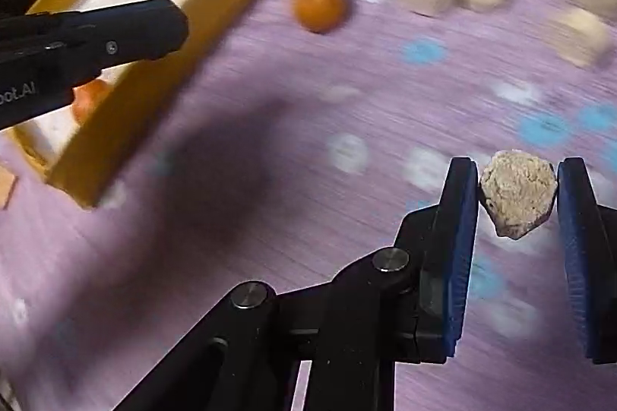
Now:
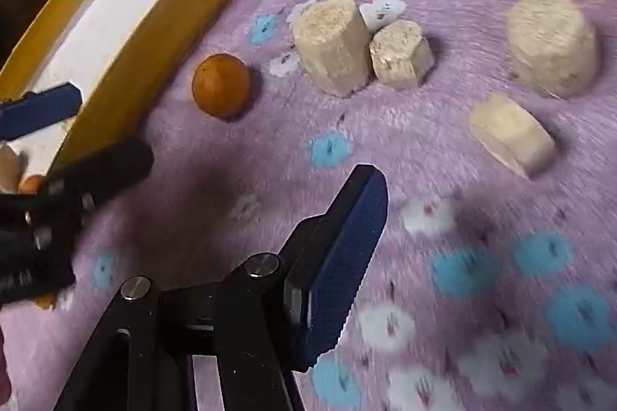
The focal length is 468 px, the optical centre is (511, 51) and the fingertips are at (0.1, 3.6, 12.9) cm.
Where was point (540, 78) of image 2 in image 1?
[600, 5]
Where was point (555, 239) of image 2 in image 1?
[610, 108]
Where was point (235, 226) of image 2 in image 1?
[331, 110]
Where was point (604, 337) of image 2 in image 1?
out of view
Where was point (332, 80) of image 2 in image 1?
out of view
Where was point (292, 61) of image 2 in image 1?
out of view
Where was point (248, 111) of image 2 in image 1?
[341, 26]
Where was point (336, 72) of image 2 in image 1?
out of view
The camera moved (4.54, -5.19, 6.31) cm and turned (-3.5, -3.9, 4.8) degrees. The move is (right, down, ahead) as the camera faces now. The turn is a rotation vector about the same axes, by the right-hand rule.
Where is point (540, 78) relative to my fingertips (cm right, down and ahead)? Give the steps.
In image 1: (600, 5)
Lens distortion: small
With the camera's turn undone = (600, 5) rotated by (3.5, 3.9, -4.8) degrees = (629, -34)
Parallax in y = -34 − 78 = -112 px
Pixels from centre = -34 − 51 = -85 px
Depth = (focal length × move down − pixels from centre × move ahead) / parallax = (468 × (-5.19) − (-85) × 6.31) / (-112) = (-2428.92 − (-536.35)) / (-112) = -1892.57 / (-112) = 16.9 cm
Right of the camera = (x − centre x) × depth / focal length = (540 − 511) × 16.9 / 468 = 1.0 cm
Down from the camera = (y − centre y) × depth / focal length = (78 − 51) × 16.9 / 468 = 1.0 cm
From the fingertips = (right, down, depth) − fingertips = (1.0, 1.0, 16.9) − (0.1, 3.6, 12.9) = (0.9, -2.6, 4.0) cm
Between the fingers? no
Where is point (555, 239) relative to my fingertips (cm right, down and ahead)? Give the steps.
In image 1: (610, 108)
Lens distortion: small
With the camera's turn undone = (610, 108) rotated by (3.5, 3.9, -4.8) degrees = (647, 70)
Parallax in y = 70 − 239 = -169 px
Pixels from centre = 70 − 51 = 19 px
Depth = (focal length × move down − pixels from centre × move ahead) / parallax = (468 × (-5.19) − 19 × 6.31) / (-169) = (-2428.92 − 119.89) / (-169) = -2548.81 / (-169) = 15.1 cm
Right of the camera ≈ 1.5 cm
Down from the camera ≈ 6.5 cm
From the fingertips = (right, down, depth) − fingertips = (1.5, 6.5, 15.1) − (0.1, 3.6, 12.9) = (1.4, 2.9, 2.2) cm
Between the fingers? no
